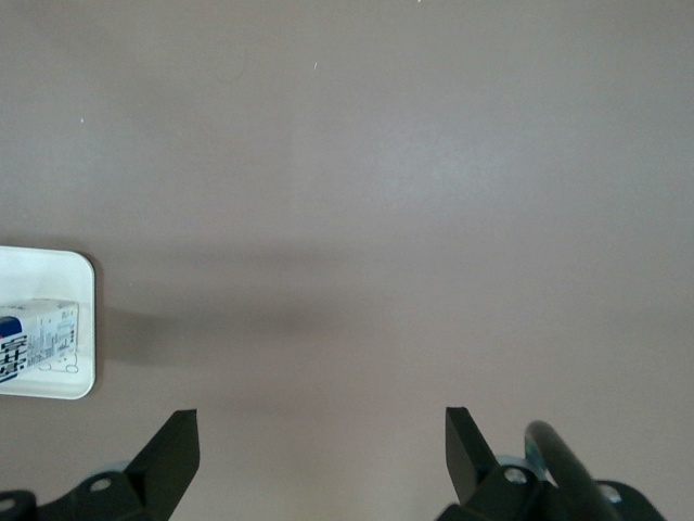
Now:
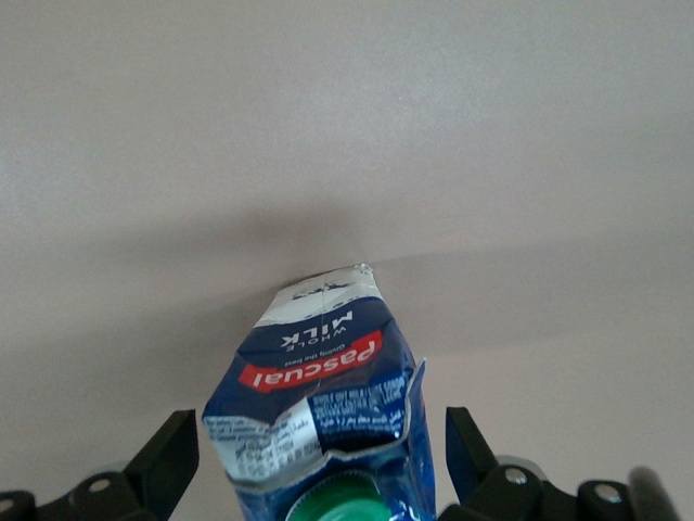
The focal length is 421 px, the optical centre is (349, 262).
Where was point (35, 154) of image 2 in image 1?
[264, 188]
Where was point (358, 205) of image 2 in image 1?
[422, 248]
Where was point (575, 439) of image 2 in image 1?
[519, 410]
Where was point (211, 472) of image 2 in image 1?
[304, 382]
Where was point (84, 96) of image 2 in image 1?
[297, 165]
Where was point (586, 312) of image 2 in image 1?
[536, 333]
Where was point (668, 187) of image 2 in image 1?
[591, 272]
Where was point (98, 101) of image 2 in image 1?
[303, 169]
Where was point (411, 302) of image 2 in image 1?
[439, 306]
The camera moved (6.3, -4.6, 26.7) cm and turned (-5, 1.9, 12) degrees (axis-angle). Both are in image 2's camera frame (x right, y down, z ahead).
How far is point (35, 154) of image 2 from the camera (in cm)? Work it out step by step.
Match in image 1: (264, 188)
Lens distortion: small
With the camera's turn undone = (264, 188) rotated by (5, -1.9, -12) degrees = (230, 170)
Disparity in x = 230 - 35 = 195 px
Pixels from centre = 230 - 349 = -119 px
Depth = (focal length * move right - pixels from centre * move ahead) / disparity = (421 * 6.3 - (-119) * 26.7) / 195 = (2652.3 - (-3177.3)) / 195 = 5829.6 / 195 = 29.9 cm
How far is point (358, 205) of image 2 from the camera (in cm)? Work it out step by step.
Match in image 1: (422, 248)
Lens distortion: small
With the camera's turn undone = (422, 248) rotated by (5, -1.9, -12) degrees = (400, 198)
Disparity in x = 400 - 358 = 42 px
Pixels from centre = 400 - 349 = 51 px
Depth = (focal length * move right - pixels from centre * move ahead) / disparity = (421 * 6.3 - 51 * 26.7) / 42 = (2652.3 - 1361.7) / 42 = 1290.6 / 42 = 30.7 cm
